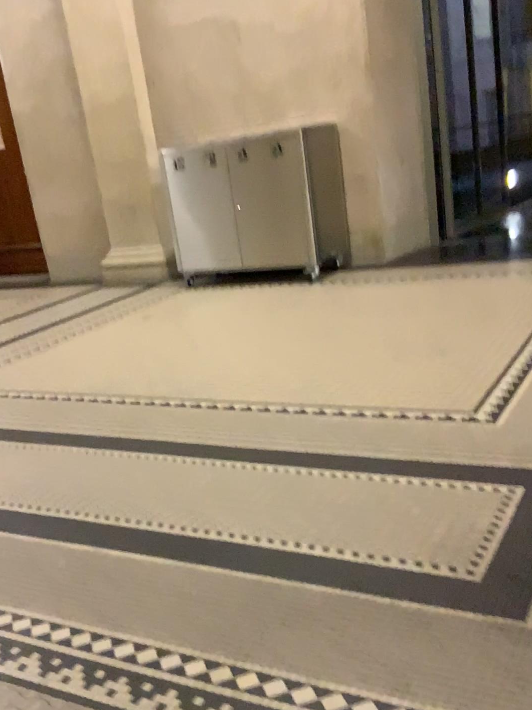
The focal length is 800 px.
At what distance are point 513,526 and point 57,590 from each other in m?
1.15

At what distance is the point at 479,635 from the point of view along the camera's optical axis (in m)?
1.62

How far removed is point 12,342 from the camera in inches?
194

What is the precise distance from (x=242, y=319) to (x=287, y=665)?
3245 millimetres

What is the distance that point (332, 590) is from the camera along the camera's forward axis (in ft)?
6.07

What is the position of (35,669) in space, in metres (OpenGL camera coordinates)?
(-0.49, -0.67, -1.69)

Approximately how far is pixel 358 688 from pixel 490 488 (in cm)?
88

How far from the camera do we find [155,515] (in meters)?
2.33

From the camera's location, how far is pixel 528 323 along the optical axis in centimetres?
384

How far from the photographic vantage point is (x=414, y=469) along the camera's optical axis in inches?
94.6

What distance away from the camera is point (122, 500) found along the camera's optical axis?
96.9 inches

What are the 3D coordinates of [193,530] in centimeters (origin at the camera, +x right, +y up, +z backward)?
(-20, -49, -221)

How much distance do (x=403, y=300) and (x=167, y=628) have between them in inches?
127

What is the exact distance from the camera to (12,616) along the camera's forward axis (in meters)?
1.90

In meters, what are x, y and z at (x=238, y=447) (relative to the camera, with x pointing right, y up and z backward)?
(-0.10, -0.32, -2.77)

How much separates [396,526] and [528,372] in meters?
1.31

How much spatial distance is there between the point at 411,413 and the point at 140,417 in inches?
42.9

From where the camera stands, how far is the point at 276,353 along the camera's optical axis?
386 cm
